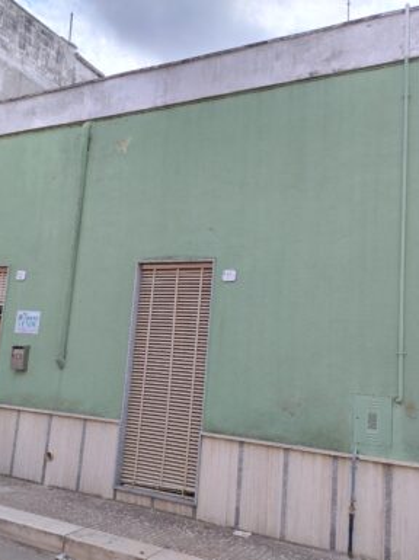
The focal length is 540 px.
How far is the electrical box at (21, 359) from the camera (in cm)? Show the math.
Edges: (20, 345), (20, 372)
Physical size ≈ 35.4 cm
Size in the image = 372 - 345 = 27 px
Distance = focal length · physical size / size in the image = 540 · 35.4 / 27 = 708.0 cm
